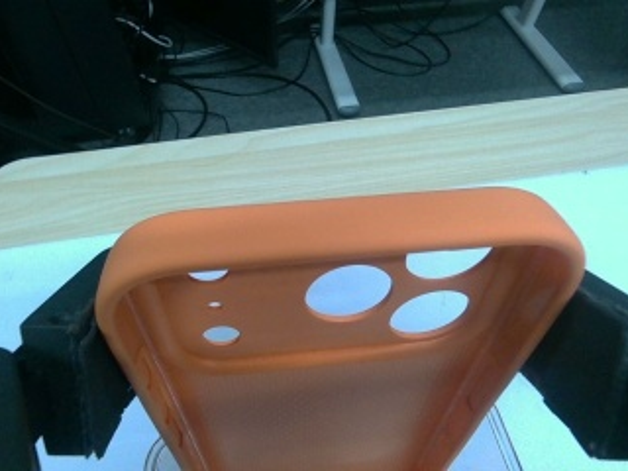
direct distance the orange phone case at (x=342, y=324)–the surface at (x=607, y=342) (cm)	4.1
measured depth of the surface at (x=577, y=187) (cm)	27.2
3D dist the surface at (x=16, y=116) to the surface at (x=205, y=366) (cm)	123.6
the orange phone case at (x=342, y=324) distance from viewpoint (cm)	7.8
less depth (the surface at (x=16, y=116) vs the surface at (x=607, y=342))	surface at (x=607, y=342)
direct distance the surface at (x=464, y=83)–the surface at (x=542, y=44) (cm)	35.4
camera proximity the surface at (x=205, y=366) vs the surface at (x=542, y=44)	surface at (x=205, y=366)
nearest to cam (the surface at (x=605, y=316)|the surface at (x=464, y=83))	surface at (x=605, y=316)
